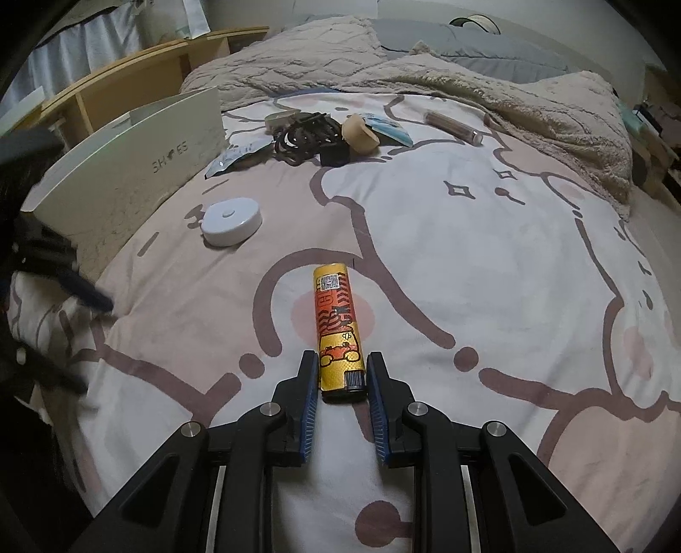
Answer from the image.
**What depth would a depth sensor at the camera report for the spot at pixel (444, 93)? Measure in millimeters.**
approx. 362 millimeters

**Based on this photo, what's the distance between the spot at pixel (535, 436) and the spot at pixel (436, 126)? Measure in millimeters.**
approx. 417 millimeters

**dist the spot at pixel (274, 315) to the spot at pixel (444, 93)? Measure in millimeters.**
approx. 502 millimeters

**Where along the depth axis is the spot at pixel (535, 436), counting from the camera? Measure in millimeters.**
approx. 85 millimeters

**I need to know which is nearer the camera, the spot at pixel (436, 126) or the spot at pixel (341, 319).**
the spot at pixel (341, 319)

